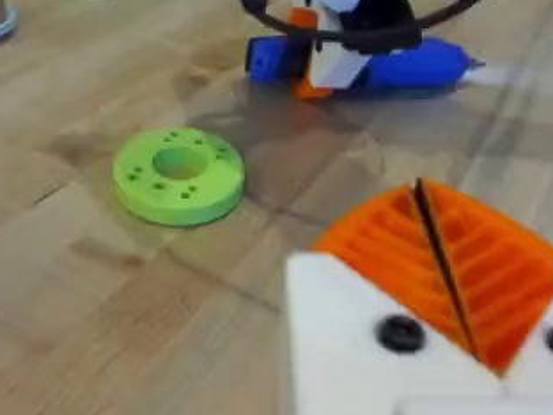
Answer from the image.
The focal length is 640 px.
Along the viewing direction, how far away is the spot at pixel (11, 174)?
17.1 inches, roughly.
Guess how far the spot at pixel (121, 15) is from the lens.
Maybe 25.2 inches.
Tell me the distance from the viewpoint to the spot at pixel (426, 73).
I'd estimate 22.3 inches.
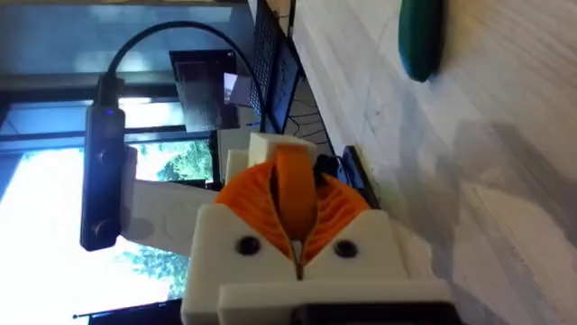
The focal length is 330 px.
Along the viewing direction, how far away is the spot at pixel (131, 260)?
113.0 inches, roughly.
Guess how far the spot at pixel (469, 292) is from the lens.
Maybe 10.7 inches.
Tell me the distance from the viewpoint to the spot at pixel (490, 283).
I'd estimate 9.7 inches.
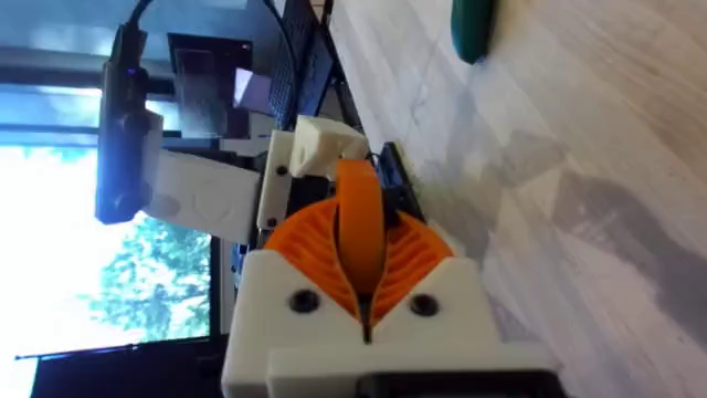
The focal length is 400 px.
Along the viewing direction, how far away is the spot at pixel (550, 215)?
11.3 inches, roughly.
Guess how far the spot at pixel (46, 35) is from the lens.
Maybe 108.0 inches.
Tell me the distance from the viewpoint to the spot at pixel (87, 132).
I'd estimate 123.0 inches.
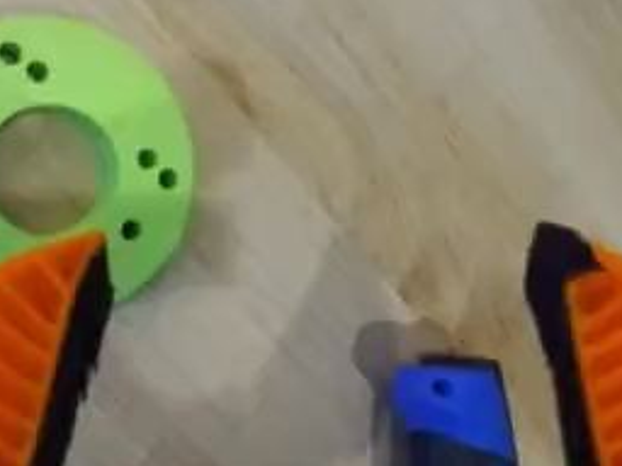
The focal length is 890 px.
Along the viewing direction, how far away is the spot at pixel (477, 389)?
11.9 inches, roughly.
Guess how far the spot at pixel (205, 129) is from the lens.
Maybe 11.5 inches.
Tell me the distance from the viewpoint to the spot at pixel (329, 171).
I'd estimate 12.4 inches.
